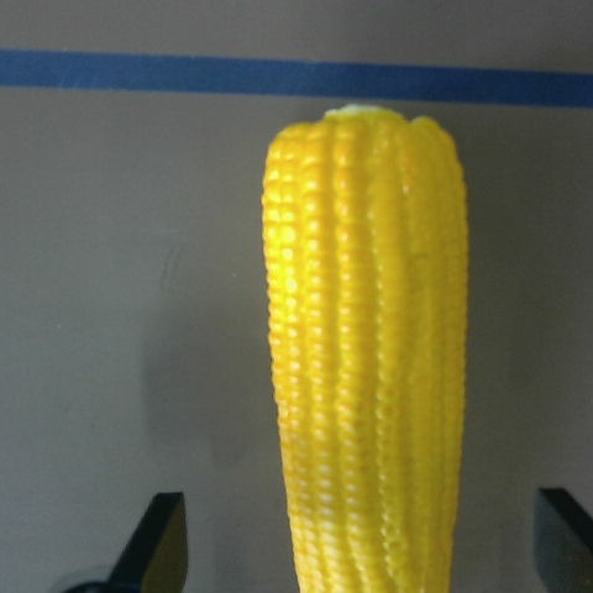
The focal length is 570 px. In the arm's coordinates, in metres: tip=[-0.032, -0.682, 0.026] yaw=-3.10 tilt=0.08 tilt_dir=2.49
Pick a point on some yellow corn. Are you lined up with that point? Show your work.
Yellow corn: pixel (363, 198)
Going straight down, the gripper lands at: (355, 503)
Offset right in the picture ≈ -0.003 m
Offset up in the picture ≈ 0.084 m
Picture right, in the arm's axes = (cos(yaw), sin(yaw)) = (cos(-3.10), sin(-3.10)) = (-0.999, -0.042)
Picture up, in the arm's axes = (-sin(yaw), cos(yaw)) = (0.042, -0.999)
Move = offset right × picture right + offset up × picture up = -0.003 × (-0.999, -0.042) + 0.084 × (0.042, -0.999) = (0.007, -0.084) m
Target = tip + move = (-0.032, -0.682) + (0.007, -0.084) = (-0.025, -0.766) m
Distance to move = √(0.007² + (-0.084)²) = 0.084 m
Lined up (within 0.02 m)? 0.084 ≥ 0.02, so no
